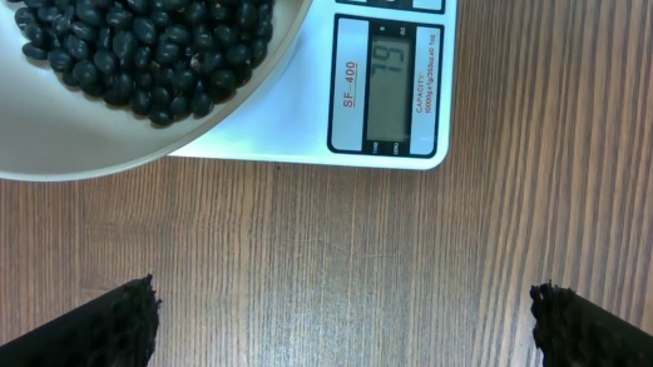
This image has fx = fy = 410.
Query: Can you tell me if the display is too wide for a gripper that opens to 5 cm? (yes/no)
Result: No
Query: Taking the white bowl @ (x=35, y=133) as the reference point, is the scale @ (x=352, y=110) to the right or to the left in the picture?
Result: right
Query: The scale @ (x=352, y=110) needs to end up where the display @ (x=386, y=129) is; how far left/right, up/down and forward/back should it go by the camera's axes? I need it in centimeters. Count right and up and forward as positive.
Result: [+1.7, -0.9, +0.3]
